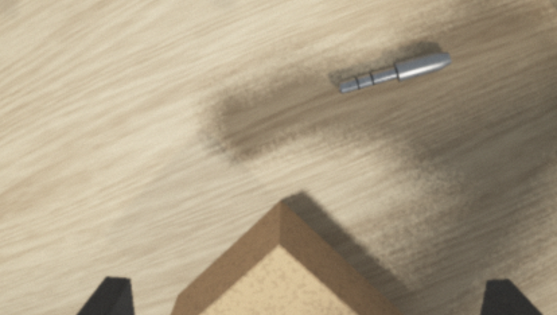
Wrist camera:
How far is the surface at (x=28, y=201) from where the picture was taken?
A. 5.4 inches B. 10.5 inches
-> B
I want to know how far the plug at pixel (x=398, y=72) is from the surface at (x=365, y=14).
A. 1.3 inches B. 2.4 inches
-> A
How much farther away does the surface at (x=86, y=273) sit than the plug at pixel (x=398, y=72)?
A. 1.7 inches B. 0.8 inches
-> A
Work out how far the surface at (x=435, y=50) is from the camera's viewpoint.
A. 5.4 inches B. 9.5 inches C. 3.1 inches D. 16.7 inches
-> B
What's the camera's distance to the surface at (x=158, y=82)?
A. 9.8 inches B. 21.4 inches C. 14.5 inches
-> A
Camera distance of the surface at (x=365, y=14)?
A. 5.6 inches B. 15.7 inches C. 9.4 inches D. 3.3 inches
-> C
